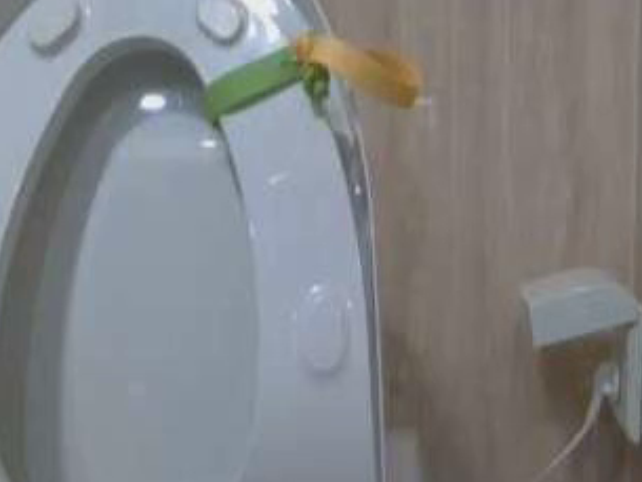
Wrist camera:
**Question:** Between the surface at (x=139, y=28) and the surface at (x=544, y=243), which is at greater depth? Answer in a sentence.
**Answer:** It would be the surface at (x=544, y=243).

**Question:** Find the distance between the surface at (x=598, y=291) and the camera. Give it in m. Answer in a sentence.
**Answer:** Its depth is about 0.696 m.

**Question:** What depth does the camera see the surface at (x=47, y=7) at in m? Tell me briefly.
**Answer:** Somewhere near 0.591 m.

